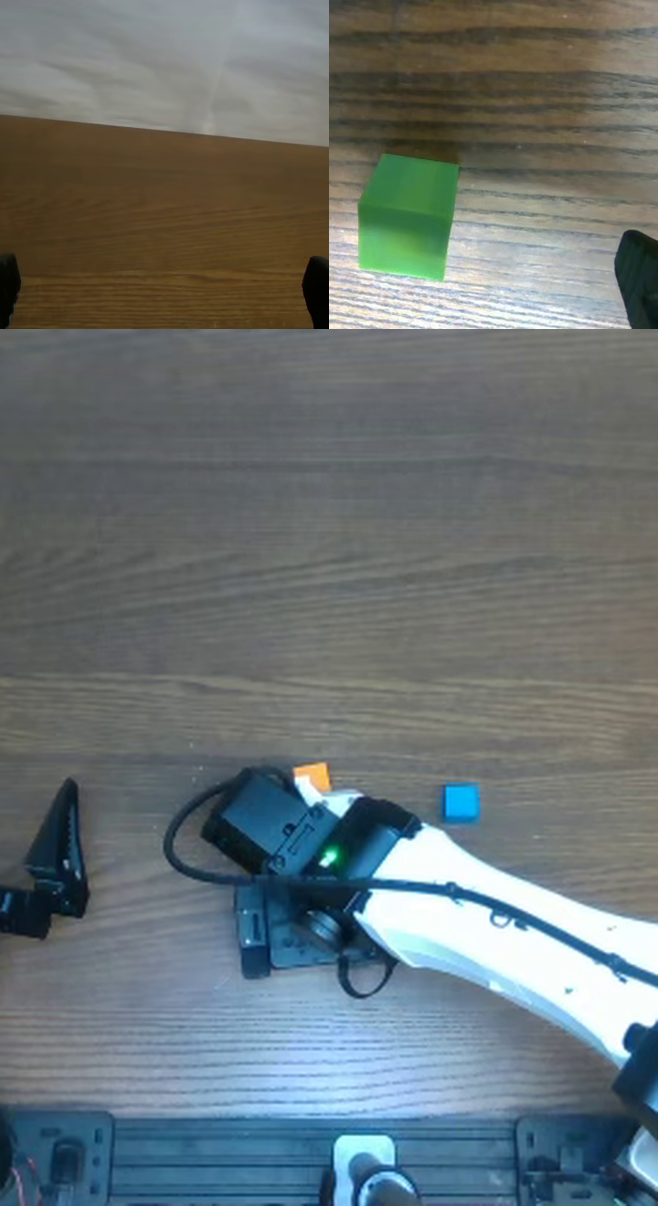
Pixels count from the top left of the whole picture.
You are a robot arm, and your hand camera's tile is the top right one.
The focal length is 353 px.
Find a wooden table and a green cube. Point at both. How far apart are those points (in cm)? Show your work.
Wooden table: at (619, 70), depth ≈ 9.7 cm
Green cube: at (410, 215), depth ≈ 9.3 cm
Gap in the image plane ≈ 7.0 cm
Depth gap = 9.7 − 9.3 = 0.4 cm
Total distance = √(gap in the image plane² + depth gap²) = √(7.0² + 0.4²) = 7.0 cm
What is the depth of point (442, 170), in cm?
11.1
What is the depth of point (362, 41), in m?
0.100
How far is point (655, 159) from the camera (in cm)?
10.8
